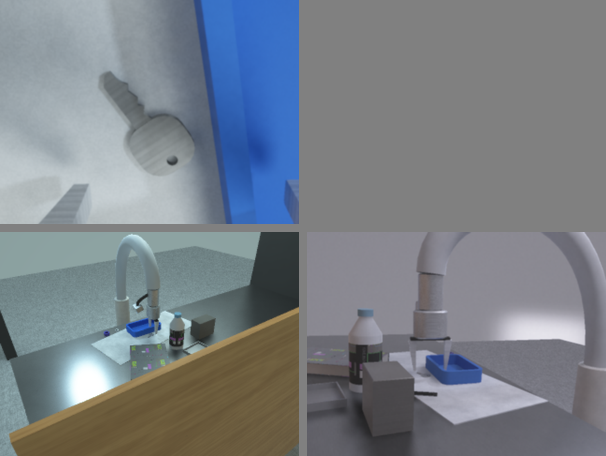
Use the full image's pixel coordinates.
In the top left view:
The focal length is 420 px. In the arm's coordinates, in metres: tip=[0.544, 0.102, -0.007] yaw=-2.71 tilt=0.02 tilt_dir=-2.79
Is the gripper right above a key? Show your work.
Key: pixel (152, 132)
Where the gripper would land: (185, 171)
Error right in the image ≈ -0.011 m
Error up in the image ≈ 0.016 m
Image right, in the arm's axes = (cos(yaw), sin(yaw)) = (cos(-2.71), sin(-2.71)) = (-0.908, -0.418)
Image up, in the arm's axes = (-sin(yaw), cos(yaw)) = (0.418, -0.908)
Move = error right × image right + error up × image up = -0.011 × (-0.908, -0.418) + 0.016 × (0.418, -0.908) = (0.017, -0.010) m
Target = tip + move = (0.544, 0.102) + (0.017, -0.010) = (0.561, 0.092) m
Distance to move = √(0.017² + (-0.010)²) = 0.01972 m
Lined up (within 0.02 m)? 0.01972 < 0.02, so yes
